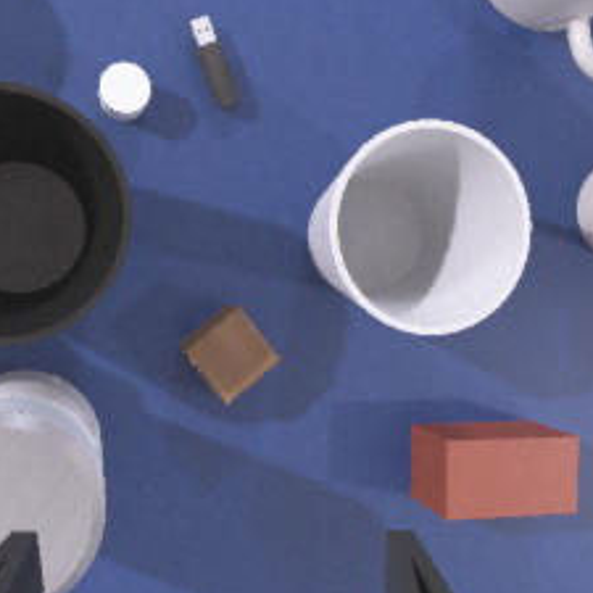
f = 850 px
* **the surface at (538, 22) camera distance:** 0.42 meters.
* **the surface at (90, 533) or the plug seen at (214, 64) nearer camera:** The surface at (90, 533).
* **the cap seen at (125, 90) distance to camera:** 0.37 meters.
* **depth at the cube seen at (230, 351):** 0.37 meters.
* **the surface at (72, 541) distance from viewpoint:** 0.27 meters.
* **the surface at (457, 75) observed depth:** 0.42 meters.
